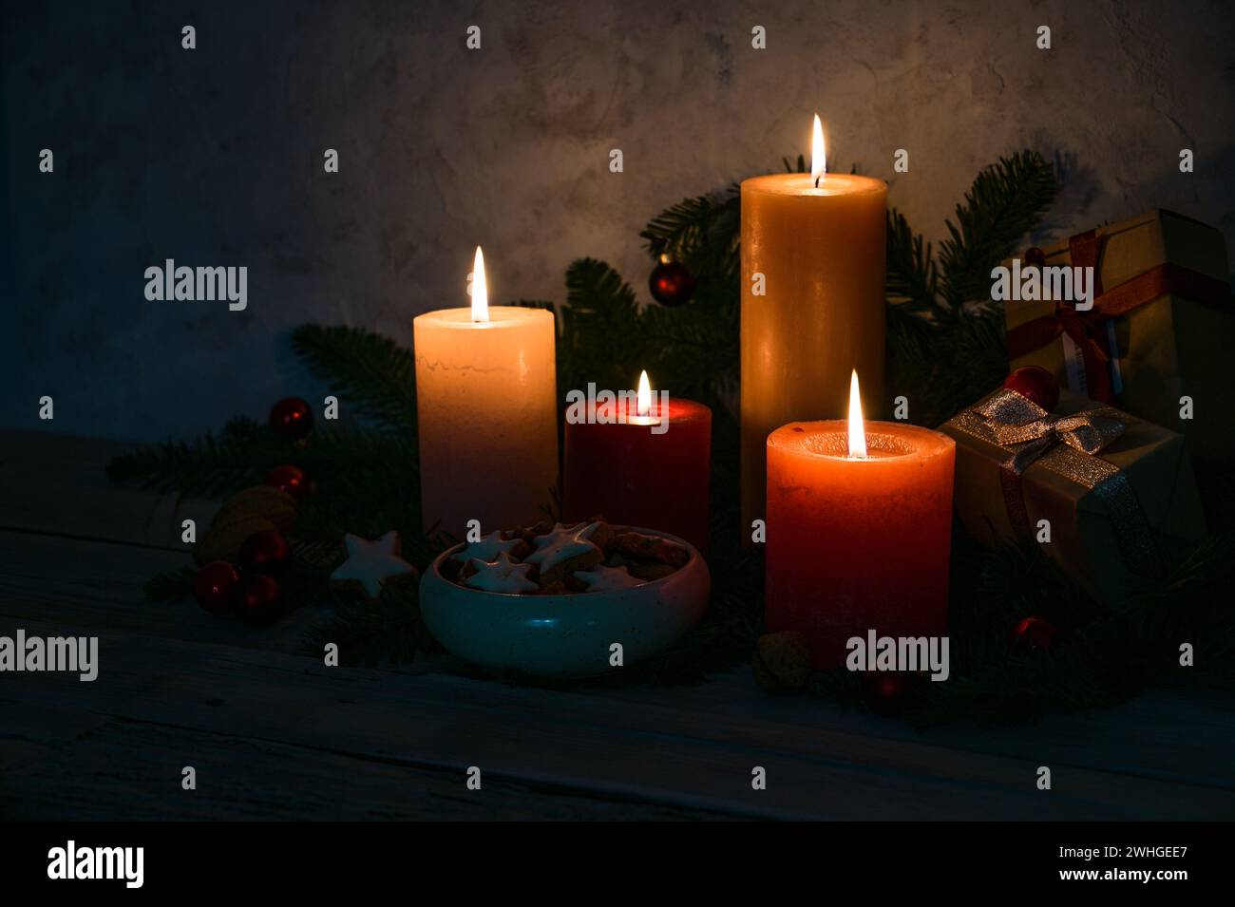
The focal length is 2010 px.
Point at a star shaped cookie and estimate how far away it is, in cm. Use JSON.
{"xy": [371, 561], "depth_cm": 93.4}
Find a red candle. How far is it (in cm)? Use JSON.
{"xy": [859, 531], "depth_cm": 84.2}
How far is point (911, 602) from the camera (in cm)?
85.0
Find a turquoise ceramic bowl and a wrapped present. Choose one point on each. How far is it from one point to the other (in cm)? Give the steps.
Turquoise ceramic bowl: at (563, 621), depth ≈ 83.0 cm
Wrapped present: at (1077, 486), depth ≈ 84.1 cm
Offset across the image ≈ 22.1 cm
Depth offset = 84.1 − 83.0 = 1.1 cm
Straight-line distance = √(offset across the image² + depth offset²) = √(22.1² + 1.1²) = 22.1 cm
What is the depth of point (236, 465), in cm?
114.2
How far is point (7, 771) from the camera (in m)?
0.776
